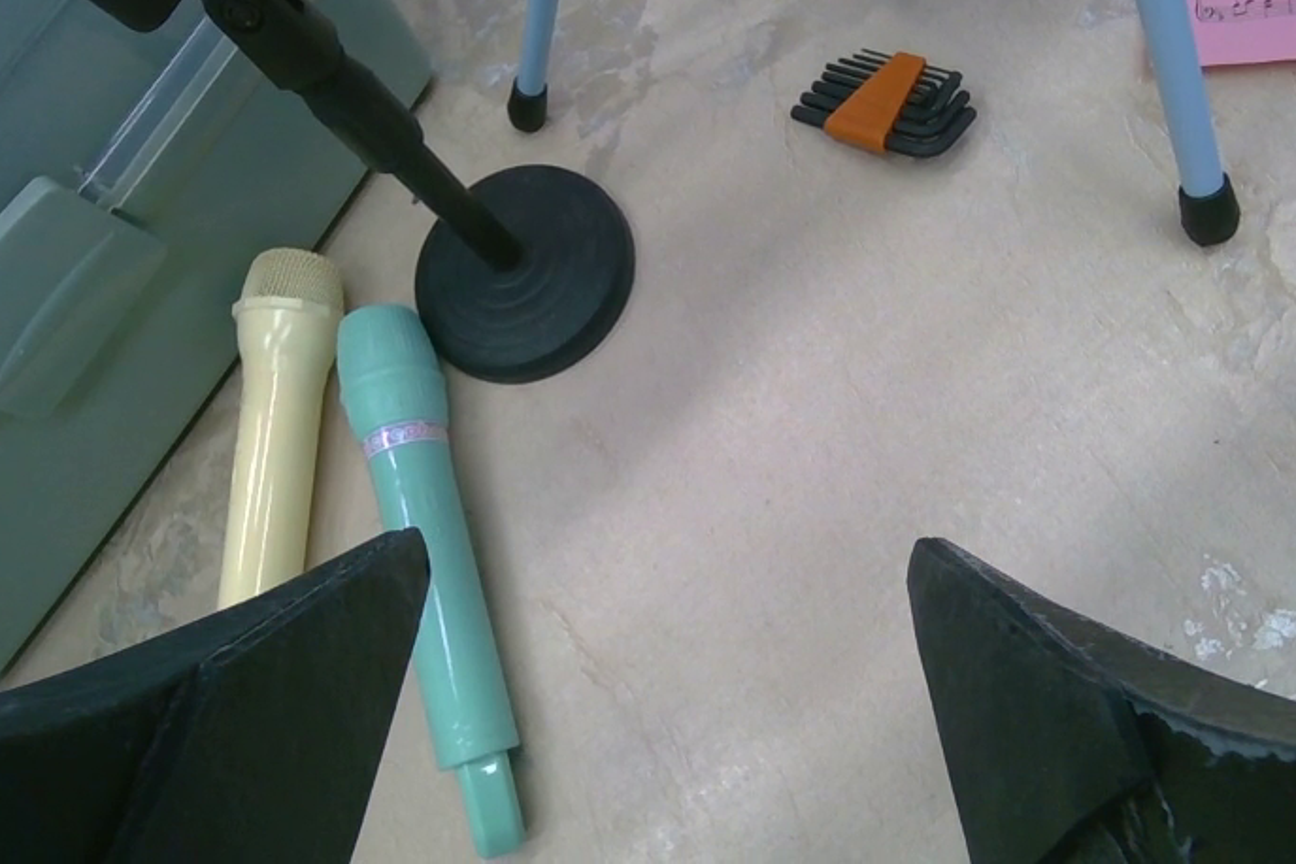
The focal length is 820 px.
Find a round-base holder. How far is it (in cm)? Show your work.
Location: (515, 321)
Edge pixels: (445, 360), (604, 192)
Span in pixels = sqrt((604 - 445)^2 + (360 - 192)^2) = 231 px
True span: about 10.9 cm
Distance = focal length * true span / span in pixels = 820 * 10.9 / 231 = 38.7 cm
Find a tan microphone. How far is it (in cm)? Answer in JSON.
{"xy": [293, 306], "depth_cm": 37.4}
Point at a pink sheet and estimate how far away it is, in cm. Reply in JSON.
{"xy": [1276, 6], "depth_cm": 33.7}
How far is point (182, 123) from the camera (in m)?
0.33
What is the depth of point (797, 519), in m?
0.33
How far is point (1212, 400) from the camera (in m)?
0.31
